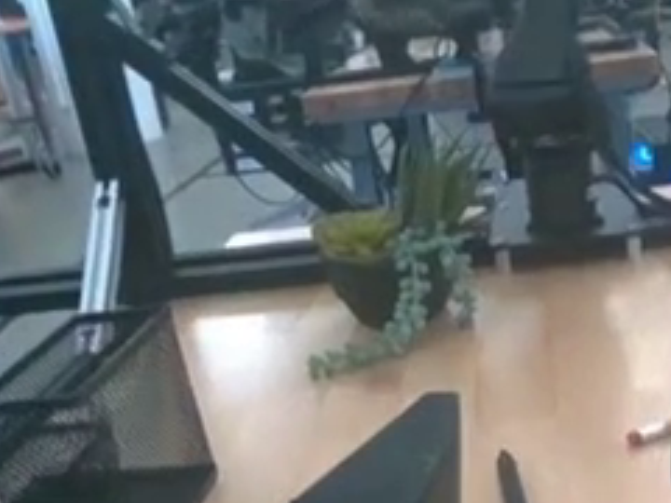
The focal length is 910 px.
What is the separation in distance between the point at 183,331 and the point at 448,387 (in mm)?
265

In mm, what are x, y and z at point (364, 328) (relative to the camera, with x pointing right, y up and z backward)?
(24, -56, -672)

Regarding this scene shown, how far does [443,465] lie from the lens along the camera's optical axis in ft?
0.28

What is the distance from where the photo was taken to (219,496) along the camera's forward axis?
48.2 cm

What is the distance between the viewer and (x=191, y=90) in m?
0.77

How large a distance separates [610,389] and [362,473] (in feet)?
1.49

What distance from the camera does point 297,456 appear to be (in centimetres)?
50.4

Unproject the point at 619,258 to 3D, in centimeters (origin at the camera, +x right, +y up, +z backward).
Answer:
(22.9, -0.5, -71.2)

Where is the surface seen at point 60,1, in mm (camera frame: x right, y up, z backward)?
(-205, 190, -753)

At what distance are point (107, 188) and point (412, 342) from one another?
12.11 inches

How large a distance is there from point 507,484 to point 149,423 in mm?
174

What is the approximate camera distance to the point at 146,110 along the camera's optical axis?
791 mm

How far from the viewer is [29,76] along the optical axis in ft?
17.54

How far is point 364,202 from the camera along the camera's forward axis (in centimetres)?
74.8

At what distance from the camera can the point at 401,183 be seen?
665mm

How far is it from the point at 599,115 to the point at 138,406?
431mm

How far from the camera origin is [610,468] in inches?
16.85
